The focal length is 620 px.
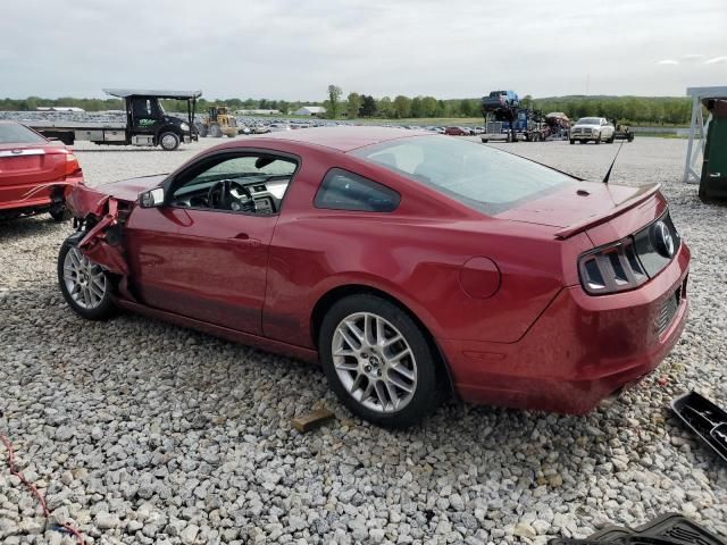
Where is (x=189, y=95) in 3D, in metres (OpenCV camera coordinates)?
(-6.94, -7.03, 24.70)

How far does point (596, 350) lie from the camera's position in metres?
2.61

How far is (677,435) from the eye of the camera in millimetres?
3156

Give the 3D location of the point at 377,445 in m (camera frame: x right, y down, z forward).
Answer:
(0.07, 0.87, 3.12)

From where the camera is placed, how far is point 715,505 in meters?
2.63

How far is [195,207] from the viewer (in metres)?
3.97

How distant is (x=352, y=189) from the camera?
10.7 feet

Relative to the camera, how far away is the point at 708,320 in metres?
4.68

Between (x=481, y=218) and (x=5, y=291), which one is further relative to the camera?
(x=5, y=291)

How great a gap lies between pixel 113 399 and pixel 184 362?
0.57 m

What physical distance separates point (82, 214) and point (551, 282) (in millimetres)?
3754

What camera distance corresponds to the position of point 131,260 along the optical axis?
4.32 metres

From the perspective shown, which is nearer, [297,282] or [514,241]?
[514,241]

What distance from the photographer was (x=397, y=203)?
3082mm

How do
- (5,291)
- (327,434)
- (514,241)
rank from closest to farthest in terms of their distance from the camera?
1. (514,241)
2. (327,434)
3. (5,291)

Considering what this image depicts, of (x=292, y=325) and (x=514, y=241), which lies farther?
(x=292, y=325)

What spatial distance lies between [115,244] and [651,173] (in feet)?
52.0

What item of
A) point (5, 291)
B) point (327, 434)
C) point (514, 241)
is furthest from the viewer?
point (5, 291)

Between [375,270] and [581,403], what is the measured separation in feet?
3.61

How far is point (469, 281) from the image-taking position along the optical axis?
108 inches

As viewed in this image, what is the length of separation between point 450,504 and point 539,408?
0.58 m

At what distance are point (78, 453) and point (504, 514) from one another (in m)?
2.08

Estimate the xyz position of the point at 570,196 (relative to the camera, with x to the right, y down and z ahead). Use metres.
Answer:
(1.09, -0.40, 3.28)
